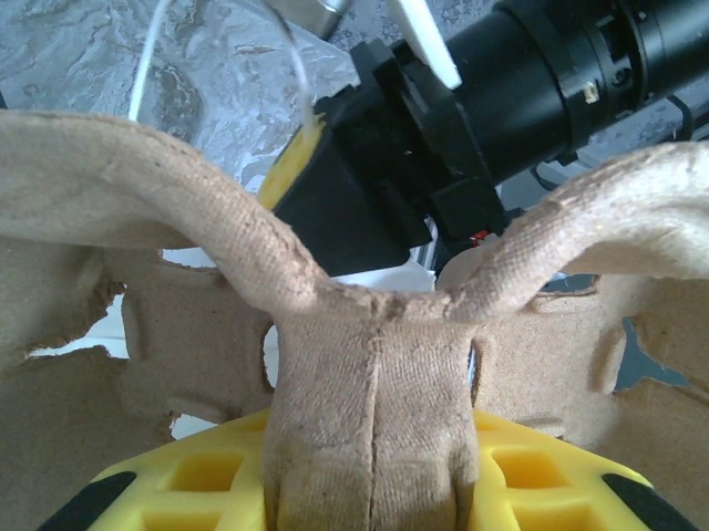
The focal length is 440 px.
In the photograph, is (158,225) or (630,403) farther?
(630,403)

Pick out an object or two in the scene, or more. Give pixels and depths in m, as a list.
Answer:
- brown pulp cup carrier [377,376]: 0.057 m

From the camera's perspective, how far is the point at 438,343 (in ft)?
0.192

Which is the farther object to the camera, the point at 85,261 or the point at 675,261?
the point at 85,261

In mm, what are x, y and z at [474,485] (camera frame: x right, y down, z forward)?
(16, 31, 61)

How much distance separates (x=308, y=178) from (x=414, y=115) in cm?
4.2

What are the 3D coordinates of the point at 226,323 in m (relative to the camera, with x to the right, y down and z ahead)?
(-0.027, 0.012, 0.088)

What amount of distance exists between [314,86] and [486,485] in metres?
0.559

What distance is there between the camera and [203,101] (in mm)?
489

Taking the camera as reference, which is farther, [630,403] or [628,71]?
[628,71]

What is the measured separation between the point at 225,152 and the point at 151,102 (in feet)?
0.306

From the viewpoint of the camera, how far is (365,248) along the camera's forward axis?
0.168m

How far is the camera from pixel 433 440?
57 mm

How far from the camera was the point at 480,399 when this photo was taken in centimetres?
9.1

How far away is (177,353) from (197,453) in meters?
0.031

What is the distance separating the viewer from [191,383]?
95 millimetres

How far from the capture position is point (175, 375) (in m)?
0.096

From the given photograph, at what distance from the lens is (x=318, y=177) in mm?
148
